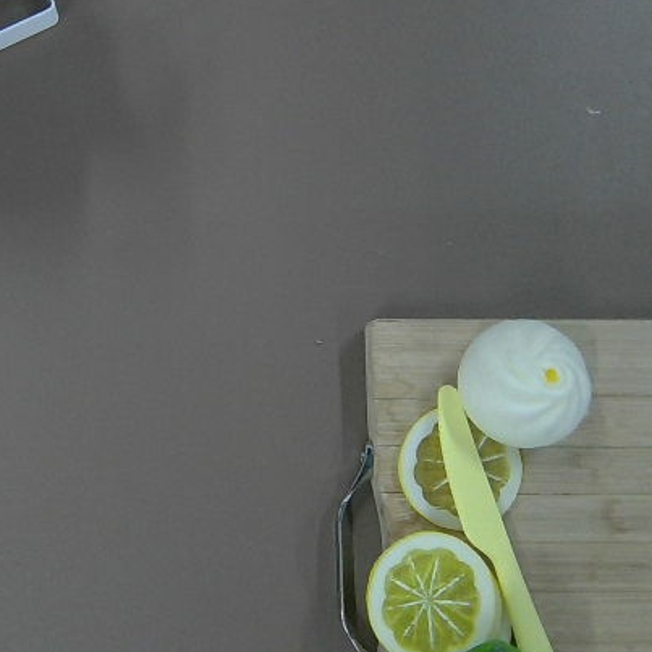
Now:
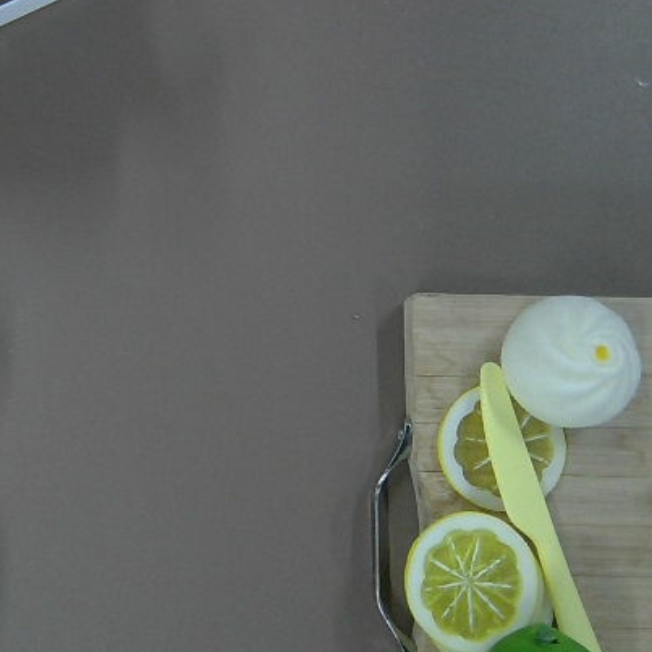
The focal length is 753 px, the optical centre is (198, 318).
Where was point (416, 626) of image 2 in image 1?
[380, 645]
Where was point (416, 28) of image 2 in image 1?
[374, 61]
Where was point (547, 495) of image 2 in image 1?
[504, 514]
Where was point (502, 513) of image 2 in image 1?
[460, 532]
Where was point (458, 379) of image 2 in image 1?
[417, 402]
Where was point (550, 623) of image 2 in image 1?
[509, 639]
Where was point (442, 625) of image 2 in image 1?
[403, 643]
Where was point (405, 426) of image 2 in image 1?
[366, 448]
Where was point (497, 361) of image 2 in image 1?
[454, 384]
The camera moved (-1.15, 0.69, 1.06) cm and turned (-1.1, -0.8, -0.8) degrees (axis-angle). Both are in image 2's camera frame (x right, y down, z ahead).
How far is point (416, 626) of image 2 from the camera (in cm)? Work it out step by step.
Same point in image 1: (380, 645)
Lens distortion: small
Without the rotation = (380, 645) rotated by (1.1, 0.8, 0.8) degrees = (385, 632)
Shift in x = 385 - 416 = -31 px
Pixels from centre = 385 - 198 = 187 px
Depth = (focal length × move right - pixels from centre × move ahead) / shift = (753 × (-1.15) - 187 × 1.06) / (-31) = (-865.95 - 198.22) / (-31) = -1064.17 / (-31) = 34.3 cm
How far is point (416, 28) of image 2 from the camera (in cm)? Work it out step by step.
Same point in image 1: (374, 61)
Lens distortion: small
Without the rotation = (374, 61) rotated by (1.1, 0.8, 0.8) degrees = (390, 46)
Shift in x = 390 - 416 = -26 px
Pixels from centre = 390 - 198 = 192 px
Depth = (focal length × move right - pixels from centre × move ahead) / shift = (753 × (-1.15) - 192 × 1.06) / (-26) = (-865.95 - 203.52) / (-26) = -1069.47 / (-26) = 41.1 cm
